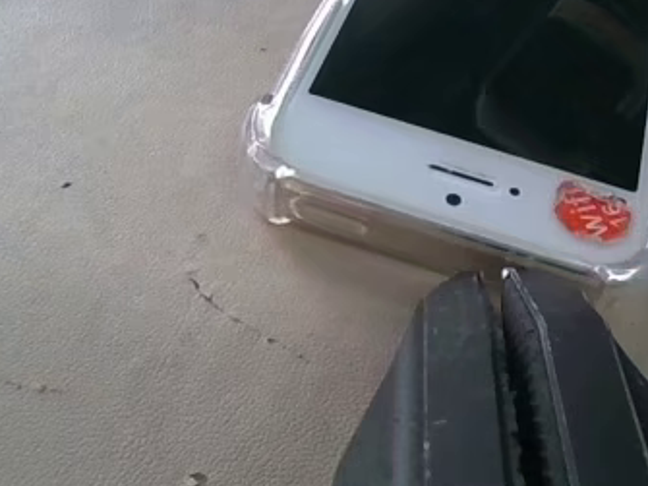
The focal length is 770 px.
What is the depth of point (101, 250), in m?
0.10
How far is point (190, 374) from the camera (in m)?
0.09
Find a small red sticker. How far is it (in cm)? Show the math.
Location: (592, 215)
Edges: (556, 202), (629, 226)
Apparent span = √((629 - 556)² + (226 - 202)²) = 77 px
Real span ≈ 1.0 cm
Distance = focal length × real span / apparent span = 770 × 1.0 / 77 = 10.0 cm
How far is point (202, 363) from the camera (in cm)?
9.5
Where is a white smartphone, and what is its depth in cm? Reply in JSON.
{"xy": [482, 86], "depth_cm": 12.1}
